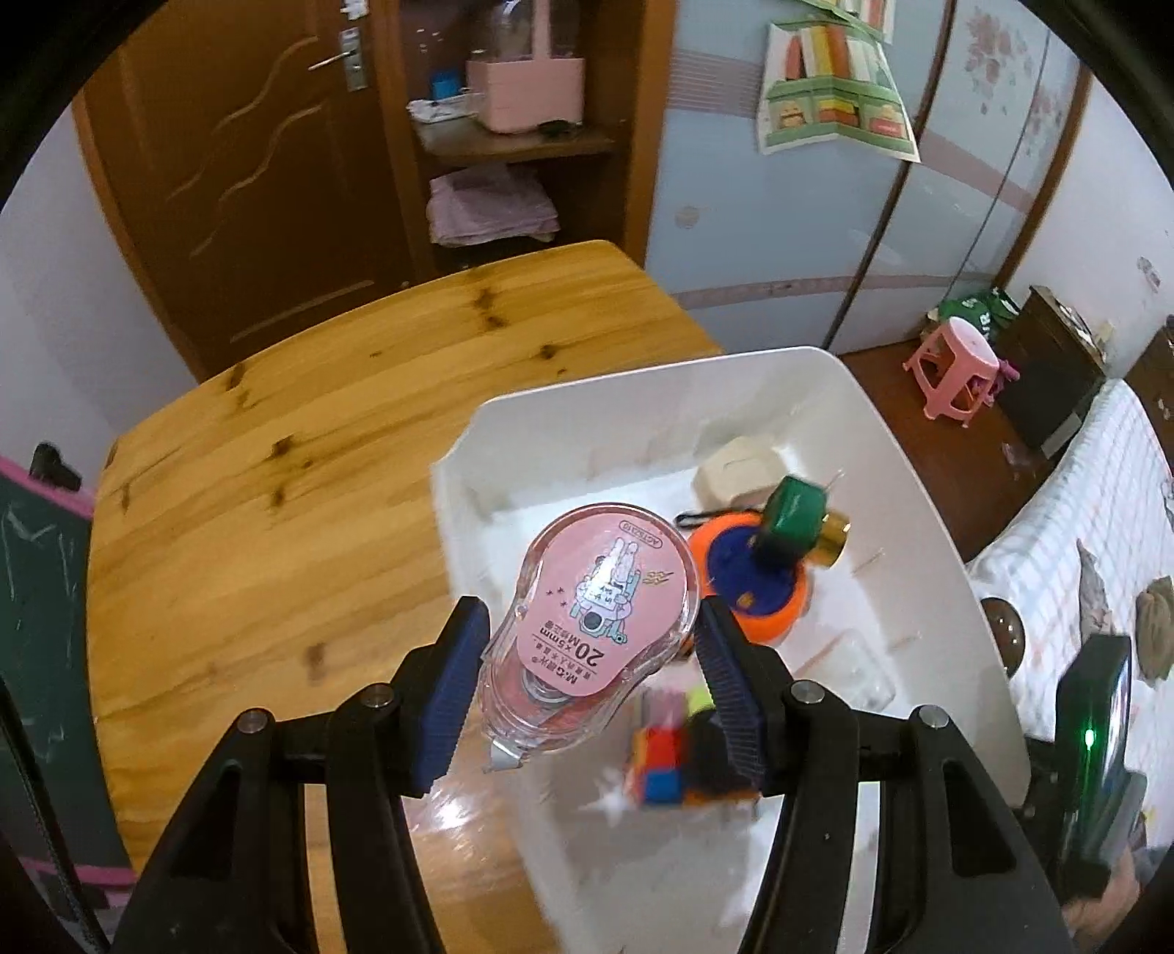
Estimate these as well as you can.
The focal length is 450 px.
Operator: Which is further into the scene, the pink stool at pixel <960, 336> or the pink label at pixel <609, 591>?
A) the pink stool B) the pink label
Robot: A
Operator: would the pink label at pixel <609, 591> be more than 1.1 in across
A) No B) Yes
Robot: B
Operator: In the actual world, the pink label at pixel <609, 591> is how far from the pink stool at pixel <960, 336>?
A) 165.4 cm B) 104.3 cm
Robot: A
